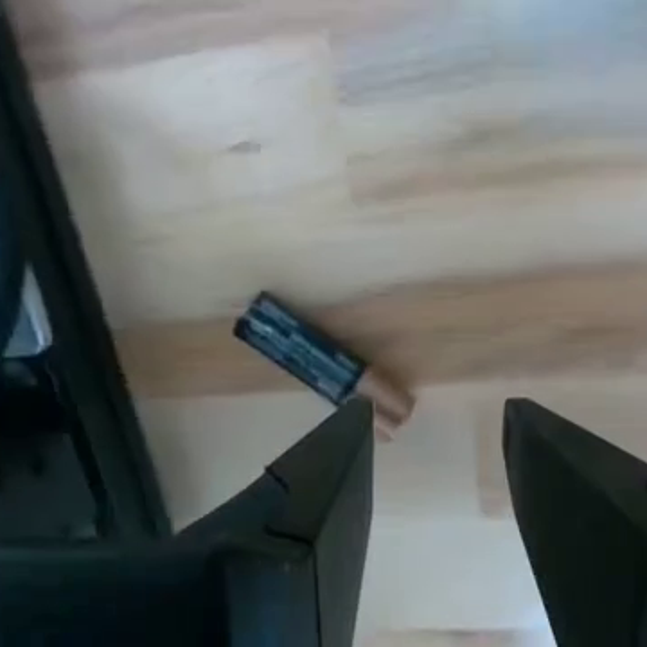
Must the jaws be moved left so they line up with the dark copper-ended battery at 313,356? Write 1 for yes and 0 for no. 1
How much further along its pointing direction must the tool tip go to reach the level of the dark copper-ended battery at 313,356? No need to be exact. Still 4cm.
